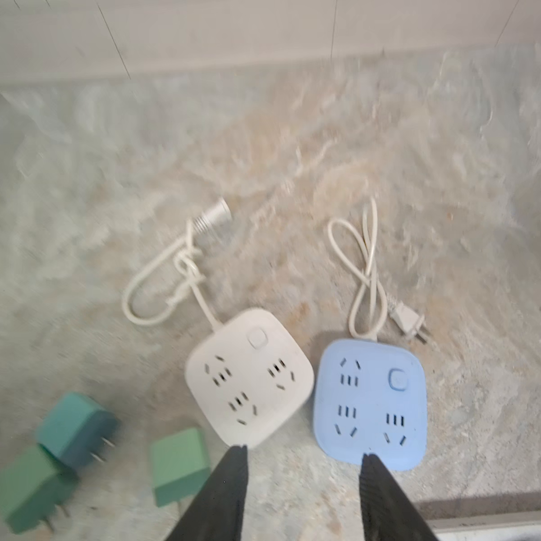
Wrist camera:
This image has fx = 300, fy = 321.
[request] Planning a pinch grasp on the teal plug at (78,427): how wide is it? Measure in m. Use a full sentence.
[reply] The real-world width of the teal plug at (78,427) is close to 0.050 metres.
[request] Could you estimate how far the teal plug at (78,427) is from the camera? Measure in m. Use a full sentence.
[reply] The teal plug at (78,427) has a depth from the camera of 0.252 metres.
